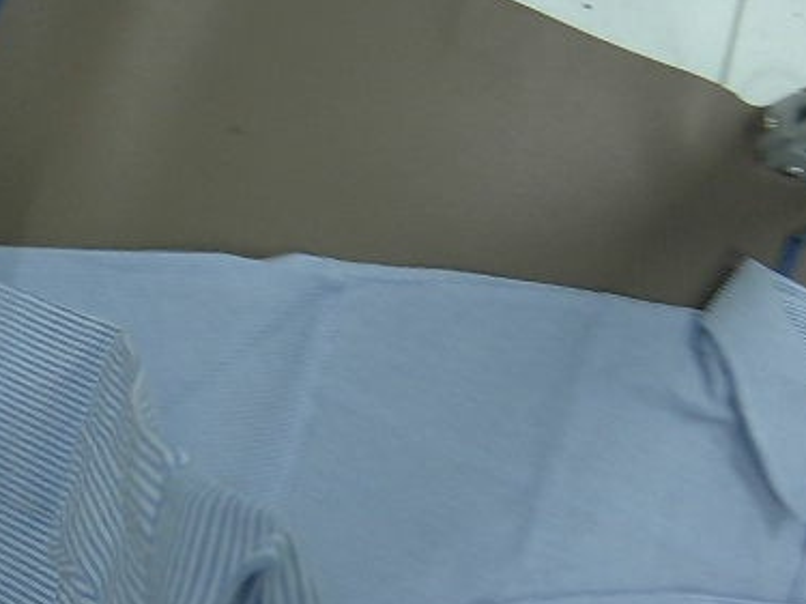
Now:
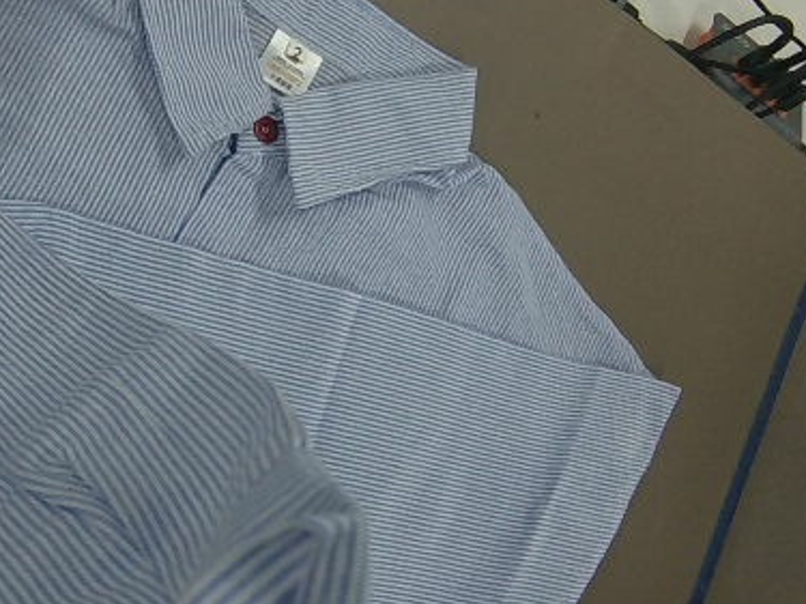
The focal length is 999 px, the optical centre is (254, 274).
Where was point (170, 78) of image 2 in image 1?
[771, 454]
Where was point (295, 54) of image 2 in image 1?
out of view
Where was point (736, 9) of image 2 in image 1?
out of view
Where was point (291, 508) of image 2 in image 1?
out of view
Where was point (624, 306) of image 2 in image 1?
out of view
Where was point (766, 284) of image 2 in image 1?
out of view
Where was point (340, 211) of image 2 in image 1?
out of view
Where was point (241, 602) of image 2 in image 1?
out of view
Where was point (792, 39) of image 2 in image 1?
out of view
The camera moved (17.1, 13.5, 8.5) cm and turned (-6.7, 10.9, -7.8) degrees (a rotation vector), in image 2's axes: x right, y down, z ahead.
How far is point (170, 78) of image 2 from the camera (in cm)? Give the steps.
In image 1: (771, 454)
Lens distortion: small
Corrected for the turn = (771, 454) rotated by (6.7, -10.9, 7.8) degrees = (525, 377)
Shift in x = 525 - 170 = 355 px
Pixels from centre = 525 - 254 = 271 px
Depth = (focal length * move right - pixels from centre * move ahead) / shift = (999 * 17.1 - 271 * 8.5) / 355 = (17082.9 - 2303.5) / 355 = 14779.4 / 355 = 41.6 cm
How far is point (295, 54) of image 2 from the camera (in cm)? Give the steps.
In image 1: out of view, so can't triangulate
Depth by eye: about 45.3 cm
